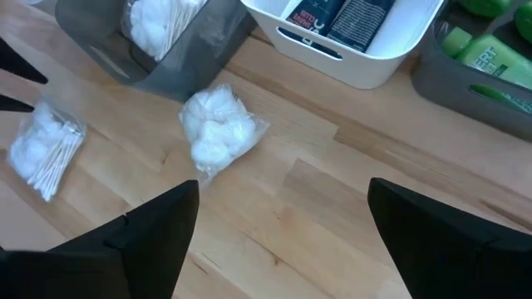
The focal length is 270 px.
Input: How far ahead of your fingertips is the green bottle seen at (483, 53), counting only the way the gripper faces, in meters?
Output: I'd say 0.12 meters.
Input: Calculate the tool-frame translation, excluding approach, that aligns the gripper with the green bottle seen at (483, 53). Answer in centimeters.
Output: The gripper should go 15 centimeters right and 5 centimeters up.
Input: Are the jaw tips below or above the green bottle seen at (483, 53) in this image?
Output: The jaw tips appear below the green bottle seen at (483, 53) in the image.
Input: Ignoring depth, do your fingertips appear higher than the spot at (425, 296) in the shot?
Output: Yes.
